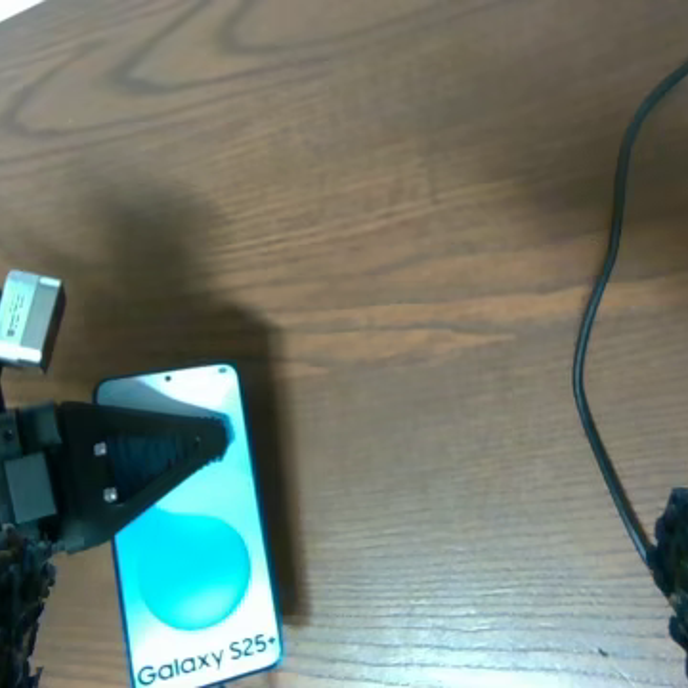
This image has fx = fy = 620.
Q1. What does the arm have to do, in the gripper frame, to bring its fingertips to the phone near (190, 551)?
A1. left 6.7 cm, down 15.2 cm, forward 16.4 cm

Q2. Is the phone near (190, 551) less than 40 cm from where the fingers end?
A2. yes

